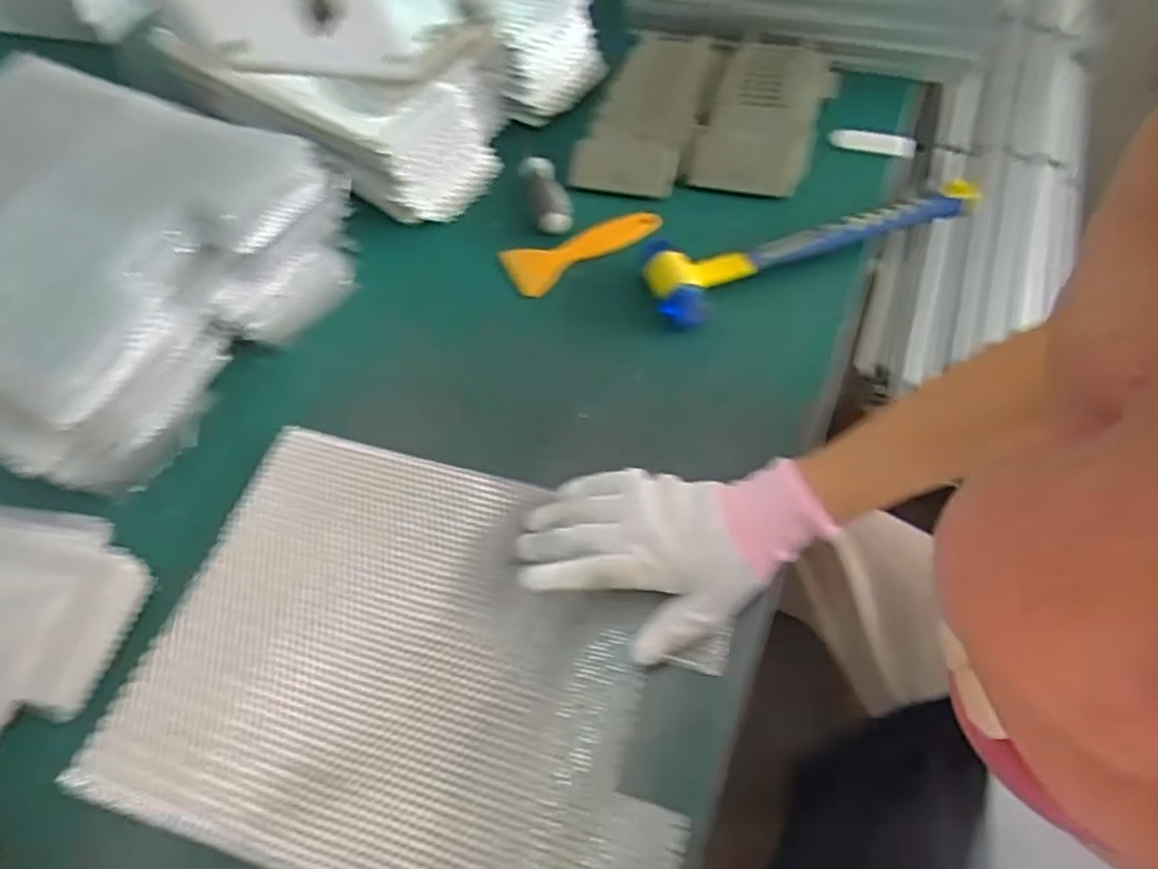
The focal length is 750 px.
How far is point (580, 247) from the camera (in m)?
0.61
